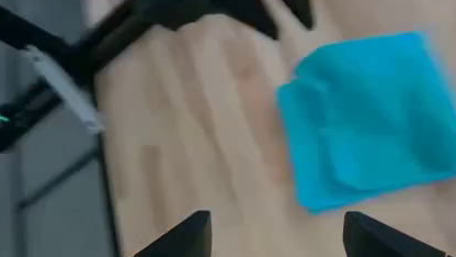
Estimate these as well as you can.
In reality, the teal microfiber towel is 15.9 centimeters wide.
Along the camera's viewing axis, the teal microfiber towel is 32.4 centimeters out.
